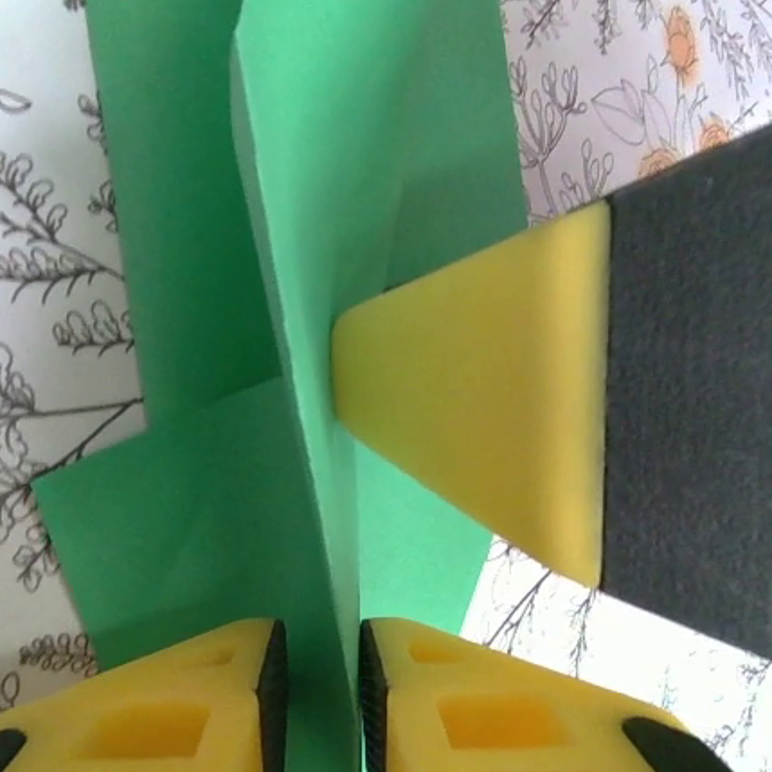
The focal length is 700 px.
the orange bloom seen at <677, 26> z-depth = 202 millimeters
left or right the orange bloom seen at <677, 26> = Right
